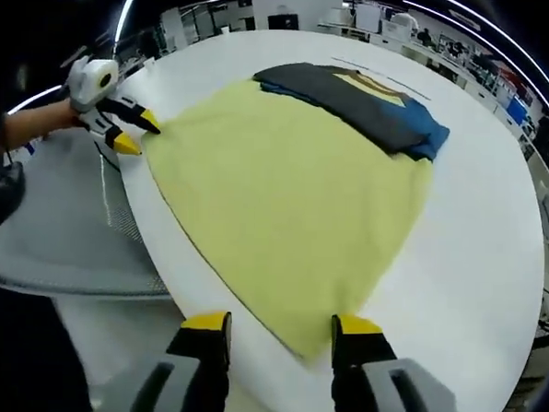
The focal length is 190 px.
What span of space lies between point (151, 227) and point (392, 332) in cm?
23.8

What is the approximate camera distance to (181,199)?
0.184 meters

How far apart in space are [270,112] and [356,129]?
0.113m

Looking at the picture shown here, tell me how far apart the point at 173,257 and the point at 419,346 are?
8.66 inches

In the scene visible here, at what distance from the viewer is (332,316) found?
112mm

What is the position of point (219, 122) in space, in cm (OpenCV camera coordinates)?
(-7.6, -11.8, 24.5)

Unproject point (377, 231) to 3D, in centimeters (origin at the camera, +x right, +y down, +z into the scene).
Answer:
(8.3, 2.0, 14.0)

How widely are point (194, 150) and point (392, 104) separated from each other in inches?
12.41

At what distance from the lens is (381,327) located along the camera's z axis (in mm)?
102

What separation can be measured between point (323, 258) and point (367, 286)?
39 millimetres

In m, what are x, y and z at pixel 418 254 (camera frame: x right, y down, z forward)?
(0.120, 0.038, 0.125)

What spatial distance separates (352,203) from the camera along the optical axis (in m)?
0.157

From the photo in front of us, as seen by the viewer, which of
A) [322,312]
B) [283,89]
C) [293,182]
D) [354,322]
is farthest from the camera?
[283,89]

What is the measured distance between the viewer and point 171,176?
0.672 ft

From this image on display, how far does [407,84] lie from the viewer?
1.064ft

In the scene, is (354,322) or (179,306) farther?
(179,306)

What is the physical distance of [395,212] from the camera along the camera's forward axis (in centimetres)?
14.7

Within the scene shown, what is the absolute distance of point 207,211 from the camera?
17.1 cm

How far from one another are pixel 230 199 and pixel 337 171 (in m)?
0.103

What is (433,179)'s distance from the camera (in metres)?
0.163

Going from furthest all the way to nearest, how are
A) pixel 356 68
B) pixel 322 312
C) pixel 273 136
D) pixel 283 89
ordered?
pixel 356 68 > pixel 283 89 > pixel 273 136 > pixel 322 312

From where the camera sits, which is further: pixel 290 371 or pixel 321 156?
pixel 321 156

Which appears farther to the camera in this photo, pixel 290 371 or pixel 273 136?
pixel 273 136
